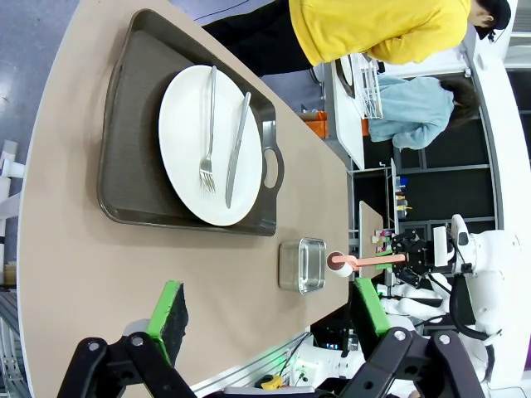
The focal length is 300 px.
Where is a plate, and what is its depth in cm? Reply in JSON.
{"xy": [185, 107], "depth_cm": 40.7}
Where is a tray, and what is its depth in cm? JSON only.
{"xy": [137, 195], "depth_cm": 34.4}
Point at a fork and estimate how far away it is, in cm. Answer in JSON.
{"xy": [205, 166], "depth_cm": 44.4}
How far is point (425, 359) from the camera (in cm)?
8.7
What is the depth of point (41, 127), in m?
0.236
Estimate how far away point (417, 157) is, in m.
4.457
